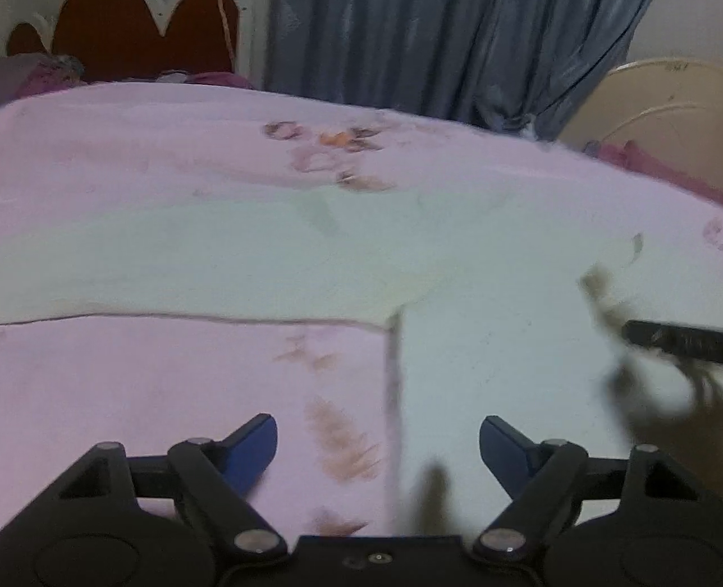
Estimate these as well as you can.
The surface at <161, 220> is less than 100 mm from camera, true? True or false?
false

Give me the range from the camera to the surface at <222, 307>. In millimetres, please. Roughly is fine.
233 mm

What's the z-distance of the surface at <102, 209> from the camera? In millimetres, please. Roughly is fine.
281 mm

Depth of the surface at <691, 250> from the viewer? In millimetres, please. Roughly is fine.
397 mm

